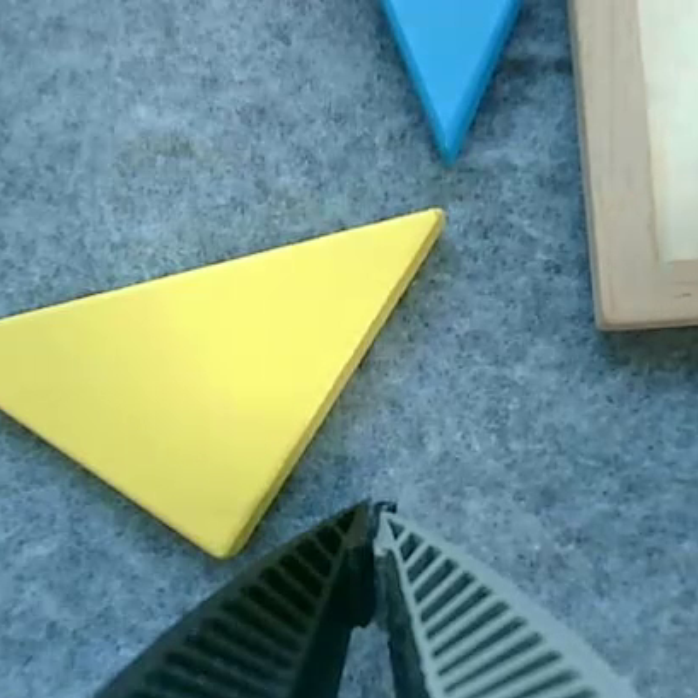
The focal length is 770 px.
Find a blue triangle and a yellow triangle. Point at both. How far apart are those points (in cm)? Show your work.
Blue triangle: pixel (451, 41), depth ≈ 12.3 cm
Yellow triangle: pixel (198, 384), depth ≈ 12.4 cm
Gap in the image plane ≈ 6.8 cm
Depth gap = 12.4 - 12.3 = 0.1 cm
Distance = √(gap in the image plane² + depth gap²) = √(6.8² + 0.1²) = 6.8 cm
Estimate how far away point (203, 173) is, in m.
0.135
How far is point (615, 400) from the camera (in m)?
0.126
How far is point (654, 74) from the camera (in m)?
0.122
